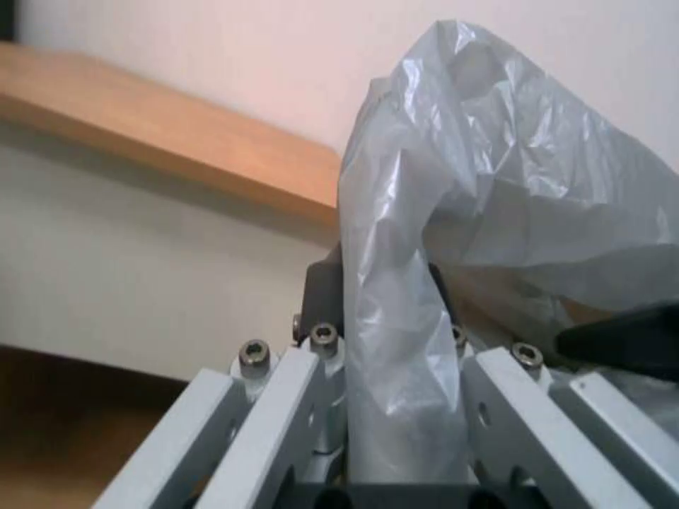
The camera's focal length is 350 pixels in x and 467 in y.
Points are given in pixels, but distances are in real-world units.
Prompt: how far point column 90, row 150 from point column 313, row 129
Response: 377 mm

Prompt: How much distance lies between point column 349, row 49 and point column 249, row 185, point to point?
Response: 381 mm

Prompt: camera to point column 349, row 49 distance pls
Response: 560 mm

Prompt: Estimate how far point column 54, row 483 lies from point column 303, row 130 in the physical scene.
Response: 501 mm

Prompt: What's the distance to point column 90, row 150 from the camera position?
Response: 248 mm

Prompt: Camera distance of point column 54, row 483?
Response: 418 mm

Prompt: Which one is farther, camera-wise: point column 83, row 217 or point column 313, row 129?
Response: point column 313, row 129

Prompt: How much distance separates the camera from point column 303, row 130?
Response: 581 mm

